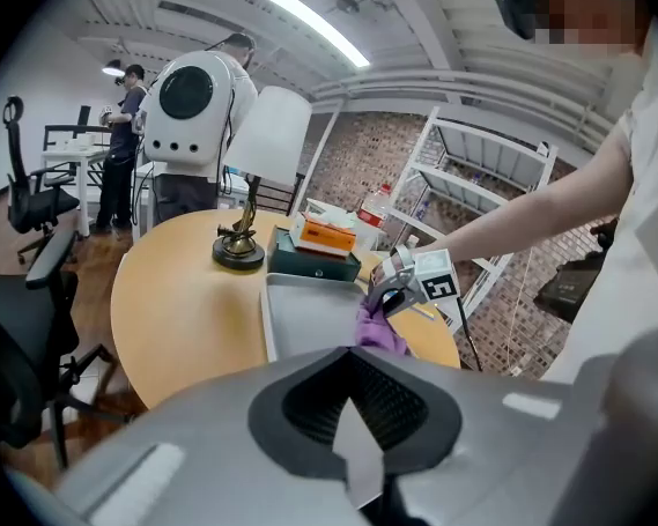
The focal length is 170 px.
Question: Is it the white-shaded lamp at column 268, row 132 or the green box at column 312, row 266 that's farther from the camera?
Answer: The green box

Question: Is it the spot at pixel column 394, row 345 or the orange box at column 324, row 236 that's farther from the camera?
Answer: The orange box at column 324, row 236

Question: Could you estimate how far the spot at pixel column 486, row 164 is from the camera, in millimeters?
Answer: About 1036mm

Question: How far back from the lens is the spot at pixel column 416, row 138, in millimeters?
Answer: About 1643mm

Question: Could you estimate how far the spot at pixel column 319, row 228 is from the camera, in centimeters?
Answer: About 41.4cm

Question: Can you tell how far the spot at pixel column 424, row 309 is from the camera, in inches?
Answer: About 21.9in

